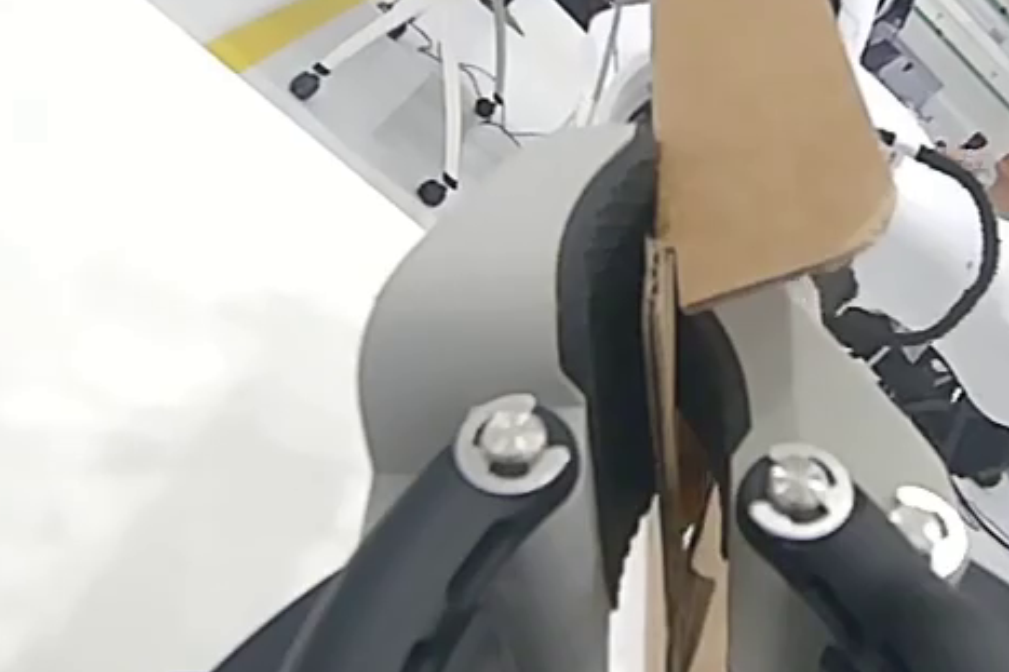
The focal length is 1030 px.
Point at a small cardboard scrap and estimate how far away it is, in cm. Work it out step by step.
Location: (774, 184)
Edge pixels: (657, 135), (853, 75)
Size in pixels = sqrt((853 - 657)^2 + (135 - 75)^2) = 205 px
Real size: about 2.4 cm
Distance = focal length * real size / size in pixels = 1030 * 2.4 / 205 = 12.1 cm
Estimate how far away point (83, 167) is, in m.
0.491
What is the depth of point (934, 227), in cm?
40.4
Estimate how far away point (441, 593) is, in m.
0.078
